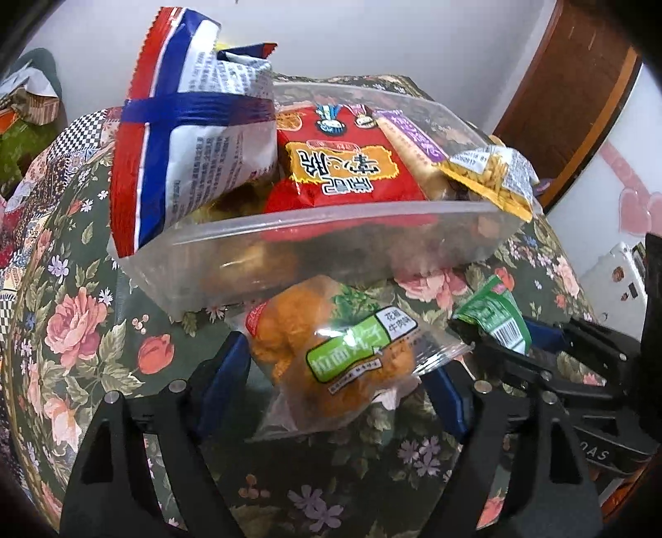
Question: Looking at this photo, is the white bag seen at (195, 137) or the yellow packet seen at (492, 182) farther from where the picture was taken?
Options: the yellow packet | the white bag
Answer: the yellow packet

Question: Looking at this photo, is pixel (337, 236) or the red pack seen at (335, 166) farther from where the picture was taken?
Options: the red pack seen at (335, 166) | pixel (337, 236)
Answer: the red pack seen at (335, 166)

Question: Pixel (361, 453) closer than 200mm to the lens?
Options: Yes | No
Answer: Yes

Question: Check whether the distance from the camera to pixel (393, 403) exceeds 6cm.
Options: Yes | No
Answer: Yes

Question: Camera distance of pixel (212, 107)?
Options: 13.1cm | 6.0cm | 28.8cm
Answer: 6.0cm

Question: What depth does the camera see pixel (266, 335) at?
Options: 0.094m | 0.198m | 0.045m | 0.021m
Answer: 0.094m

